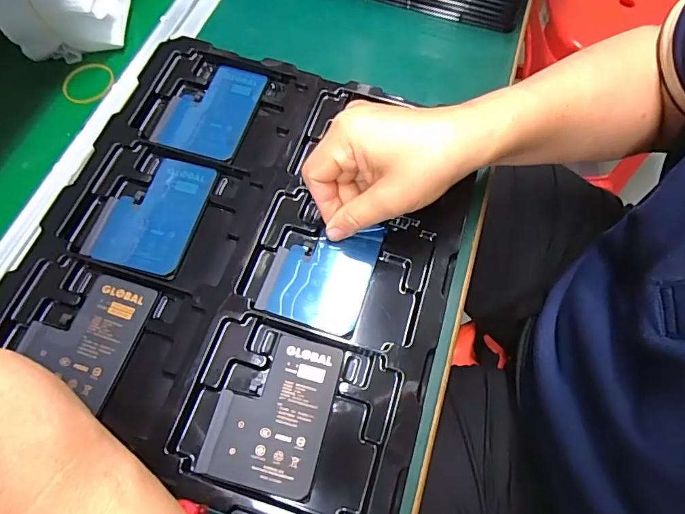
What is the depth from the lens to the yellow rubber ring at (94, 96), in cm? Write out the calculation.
Opposite edges: (62, 83), (113, 83)
Actual size across the line of sight ≈ 4.7 cm
Apparent size = 113 - 62 = 51 px
Focal length ≈ 460 px
Depth = focal length × actual size / apparent size = 460 × 4.7 / 51 = 42.4 cm
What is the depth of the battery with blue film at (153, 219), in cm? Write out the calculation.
Opposite edges: (172, 159), (125, 267)
Actual size across the line of sight ≈ 8.4 cm
Apparent size = √((172 - 125)² + (267 - 159)²) = 118 px
Depth = focal length × actual size / apparent size = 460 × 8.4 / 118 = 32.7 cm
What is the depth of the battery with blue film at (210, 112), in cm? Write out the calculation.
Opposite edges: (227, 66), (187, 152)
Actual size across the line of sight ≈ 7.7 cm
Apparent size = √((227 - 187)² + (152 - 66)²) = 95 px
Depth = focal length × actual size / apparent size = 460 × 7.7 / 95 = 37.3 cm
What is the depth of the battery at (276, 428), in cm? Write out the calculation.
Opposite edges: (293, 336), (249, 488)
Actual size across the line of sight ≈ 9.5 cm
Apparent size = √((293 - 249)² + (488 - 336)²) = 158 px
Depth = focal length × actual size / apparent size = 460 × 9.5 / 158 = 27.7 cm
